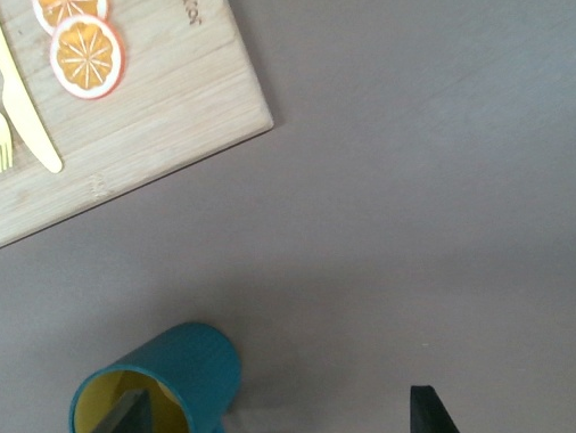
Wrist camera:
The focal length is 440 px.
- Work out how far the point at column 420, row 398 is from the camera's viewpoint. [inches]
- The point at column 420, row 398 sits about 5.3 in away.
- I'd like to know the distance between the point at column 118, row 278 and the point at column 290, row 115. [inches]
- Looks like 7.4 in.
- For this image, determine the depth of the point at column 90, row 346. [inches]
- It's about 14.5 in away.
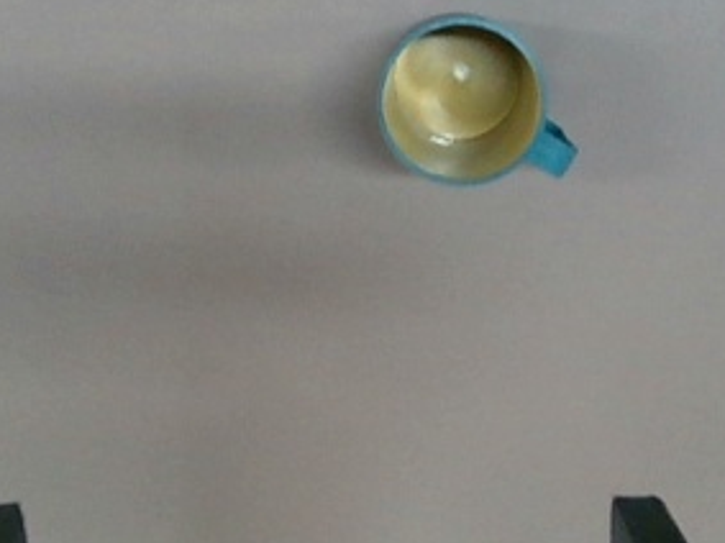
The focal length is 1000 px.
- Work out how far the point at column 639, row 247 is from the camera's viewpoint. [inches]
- The point at column 639, row 247 sits about 22.8 in away.
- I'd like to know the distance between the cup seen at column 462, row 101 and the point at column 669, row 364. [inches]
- Looks like 8.0 in.
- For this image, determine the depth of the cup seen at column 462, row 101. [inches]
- It's about 22.1 in away.
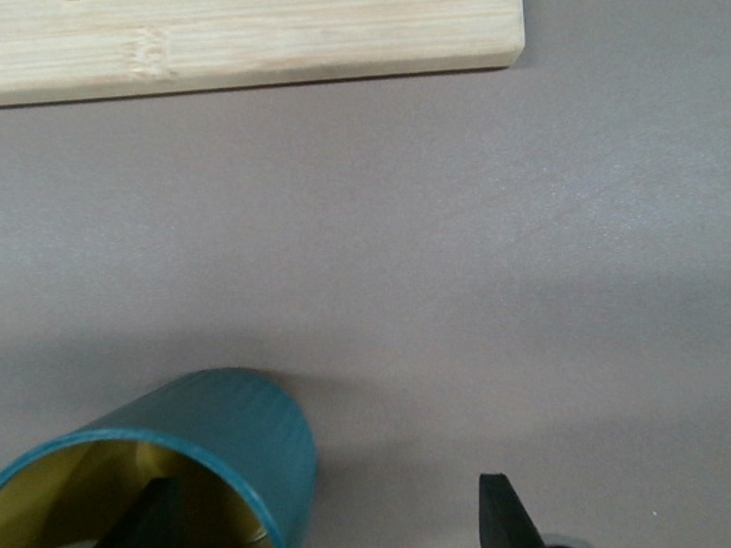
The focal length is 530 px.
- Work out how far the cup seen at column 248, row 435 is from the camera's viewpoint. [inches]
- The cup seen at column 248, row 435 sits about 5.7 in away.
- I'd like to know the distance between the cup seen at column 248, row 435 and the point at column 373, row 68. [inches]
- Looks like 5.6 in.
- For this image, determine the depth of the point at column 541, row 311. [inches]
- It's about 8.5 in away.
